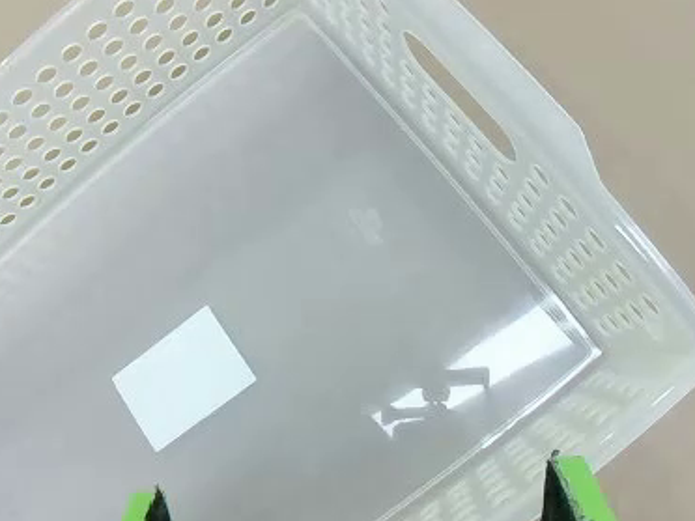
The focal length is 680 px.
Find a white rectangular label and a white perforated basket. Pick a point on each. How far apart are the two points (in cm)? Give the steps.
White rectangular label: at (184, 378), depth ~ 25.3 cm
White perforated basket: at (68, 101), depth ~ 23.2 cm
Difference across the image ~ 11.1 cm
Depth difference = 25.3 - 23.2 = 2.1 cm
Distance = sqrt(difference across the image**2 + depth difference**2) = sqrt(11.1**2 + 2.1**2) = 11.3 cm
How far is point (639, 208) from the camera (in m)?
0.235
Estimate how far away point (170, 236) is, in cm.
26.2
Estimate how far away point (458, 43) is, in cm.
18.3
